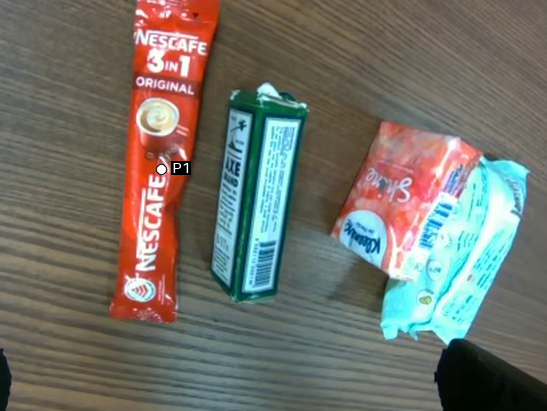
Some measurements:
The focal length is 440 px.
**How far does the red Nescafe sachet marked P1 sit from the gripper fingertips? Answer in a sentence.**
The gap is 116mm.

